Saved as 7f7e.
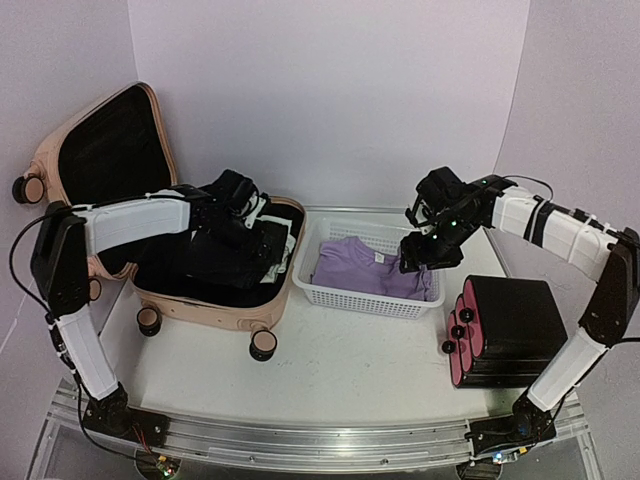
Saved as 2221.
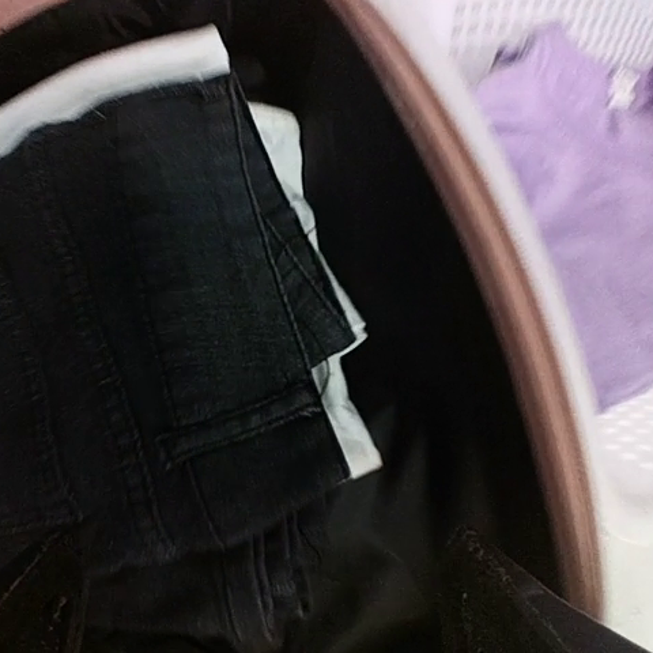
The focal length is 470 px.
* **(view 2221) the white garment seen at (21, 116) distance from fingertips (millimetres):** 215
